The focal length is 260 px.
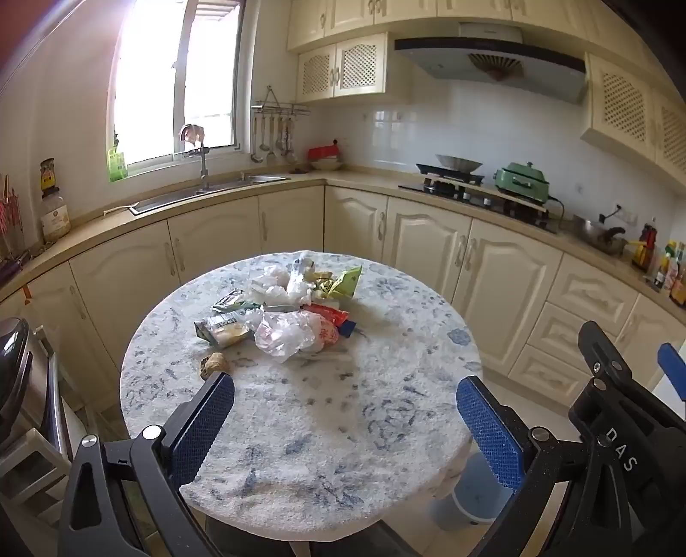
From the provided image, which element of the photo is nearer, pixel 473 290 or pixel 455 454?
pixel 455 454

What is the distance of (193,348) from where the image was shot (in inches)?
13.52

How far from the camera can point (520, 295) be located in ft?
3.013

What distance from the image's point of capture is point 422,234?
111.9cm

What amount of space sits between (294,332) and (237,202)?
90.8cm

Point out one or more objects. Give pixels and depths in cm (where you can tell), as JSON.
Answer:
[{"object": "green wrapper", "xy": [345, 283], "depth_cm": 41.5}, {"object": "round table", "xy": [322, 429], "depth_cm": 26.0}, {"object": "steel appliance", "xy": [17, 377]}, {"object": "red wrapper", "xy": [328, 315]}, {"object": "sink", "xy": [193, 195]}]

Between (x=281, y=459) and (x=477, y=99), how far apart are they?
1.767 m

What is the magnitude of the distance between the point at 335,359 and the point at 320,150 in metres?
1.775

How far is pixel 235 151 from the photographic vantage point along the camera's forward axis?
141.7 cm

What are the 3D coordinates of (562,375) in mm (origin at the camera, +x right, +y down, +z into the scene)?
(995, 344, 871)

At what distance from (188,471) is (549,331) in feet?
4.013

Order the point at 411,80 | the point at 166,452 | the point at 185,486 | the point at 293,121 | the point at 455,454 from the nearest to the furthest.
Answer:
the point at 166,452 < the point at 185,486 < the point at 455,454 < the point at 411,80 < the point at 293,121

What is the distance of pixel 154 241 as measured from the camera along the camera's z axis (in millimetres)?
782

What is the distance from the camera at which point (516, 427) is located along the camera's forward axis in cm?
7.0

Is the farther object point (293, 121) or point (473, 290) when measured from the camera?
point (293, 121)

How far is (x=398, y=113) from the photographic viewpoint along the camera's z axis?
1416mm

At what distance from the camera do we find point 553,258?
30.13 inches

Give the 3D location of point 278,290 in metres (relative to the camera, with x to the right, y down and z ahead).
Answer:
(-0.097, -0.014, 0.391)
